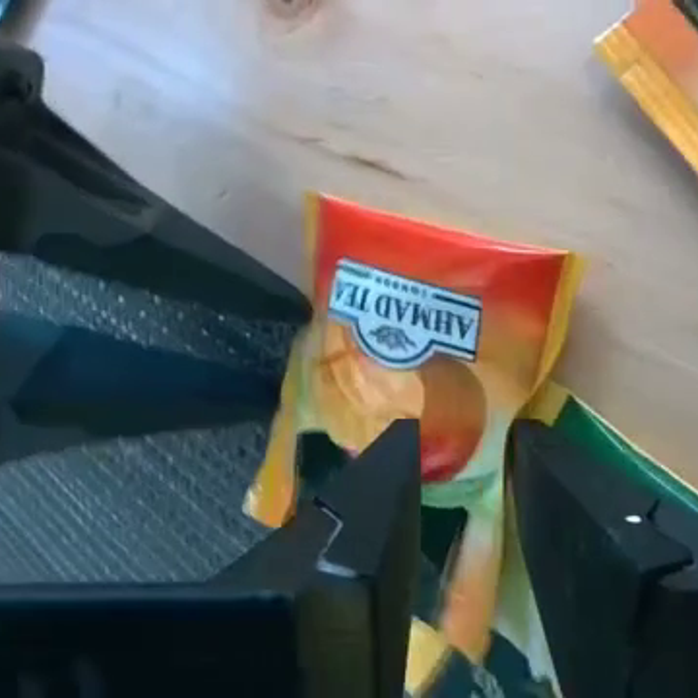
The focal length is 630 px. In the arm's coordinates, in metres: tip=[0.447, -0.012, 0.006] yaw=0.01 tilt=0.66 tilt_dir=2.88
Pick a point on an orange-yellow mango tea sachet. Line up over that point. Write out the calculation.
Orange-yellow mango tea sachet: at (431, 338)
Spot straight below the gripper: (493, 441)
Gap right in the image ≈ -0.014 m
Gap up in the image ≈ 0.017 m
Image right, in the arm's axes = (cos(yaw), sin(yaw)) = (cos(0.01), sin(0.01)) = (1.000, 0.010)
Image up, in the arm's axes = (-sin(yaw), cos(yaw)) = (-0.010, 1.000)
Move = gap right · image right + gap up · image up = -0.014 · (1.000, 0.010) + 0.017 · (-0.010, 1.000) = (-0.014, 0.017) m
Goal = tip + move = (0.447, -0.012) + (-0.014, 0.017) = (0.433, 0.005) m
Length of the move = √((-0.014)² + 0.017²) = 0.022 m
Already lined up (within 0.02 m)? 0.022 ≥ 0.02, so no
